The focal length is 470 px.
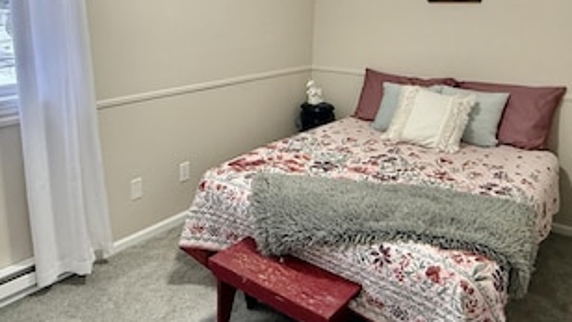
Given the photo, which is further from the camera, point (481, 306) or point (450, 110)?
point (450, 110)

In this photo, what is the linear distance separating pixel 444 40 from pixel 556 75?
71 cm

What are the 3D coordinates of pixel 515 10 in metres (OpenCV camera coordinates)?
(1.46, -0.99, 3.16)

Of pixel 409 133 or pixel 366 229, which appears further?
pixel 409 133

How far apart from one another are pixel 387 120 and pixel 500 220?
138 cm

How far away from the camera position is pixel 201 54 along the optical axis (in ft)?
9.82

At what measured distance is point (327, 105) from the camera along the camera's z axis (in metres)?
3.95

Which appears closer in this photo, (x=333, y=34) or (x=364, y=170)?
(x=364, y=170)

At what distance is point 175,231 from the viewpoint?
306 centimetres

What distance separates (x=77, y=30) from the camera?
2.13 meters

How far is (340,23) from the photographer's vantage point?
385cm

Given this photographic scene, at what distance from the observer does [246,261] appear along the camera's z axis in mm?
2090

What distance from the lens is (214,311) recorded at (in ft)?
7.62

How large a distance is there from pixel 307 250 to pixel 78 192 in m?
1.19

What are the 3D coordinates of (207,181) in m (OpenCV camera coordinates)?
(-0.41, 0.10, 2.38)

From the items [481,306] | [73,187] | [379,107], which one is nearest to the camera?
[481,306]

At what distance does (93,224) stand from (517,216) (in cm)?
204

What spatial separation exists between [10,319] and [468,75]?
315cm

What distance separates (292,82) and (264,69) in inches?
16.1

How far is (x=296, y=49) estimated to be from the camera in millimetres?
3869

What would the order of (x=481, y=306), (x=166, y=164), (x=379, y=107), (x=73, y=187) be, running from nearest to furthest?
(x=481, y=306) → (x=73, y=187) → (x=166, y=164) → (x=379, y=107)

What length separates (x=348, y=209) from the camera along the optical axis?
2.09m

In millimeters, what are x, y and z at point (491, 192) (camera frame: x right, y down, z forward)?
(962, 137, 2419)
